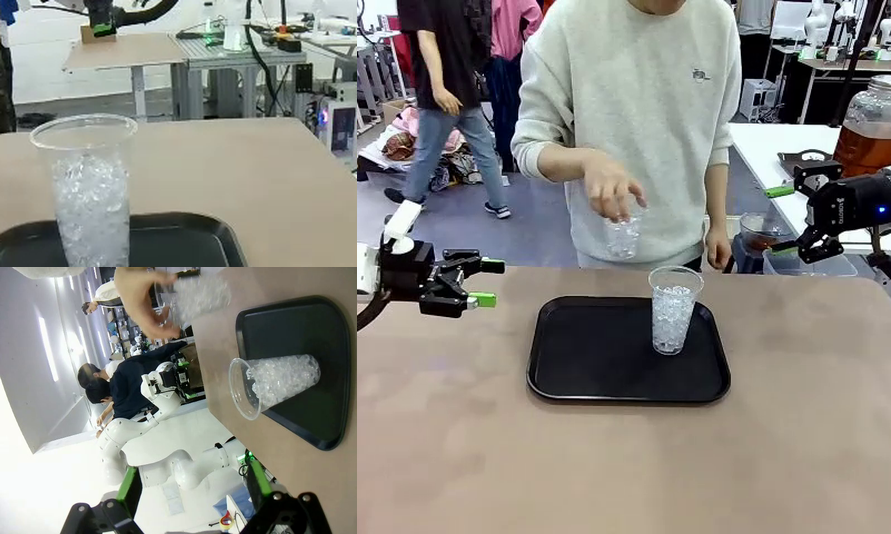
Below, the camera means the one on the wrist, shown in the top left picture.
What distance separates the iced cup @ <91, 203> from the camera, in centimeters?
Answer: 40.0cm
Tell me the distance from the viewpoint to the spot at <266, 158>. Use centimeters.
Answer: 73.7cm
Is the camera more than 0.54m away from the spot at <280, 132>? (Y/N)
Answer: Y
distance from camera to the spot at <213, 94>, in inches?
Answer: 116.6in
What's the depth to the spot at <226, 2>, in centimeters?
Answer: 241.1cm
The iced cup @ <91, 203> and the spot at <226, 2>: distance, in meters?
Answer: 2.157m
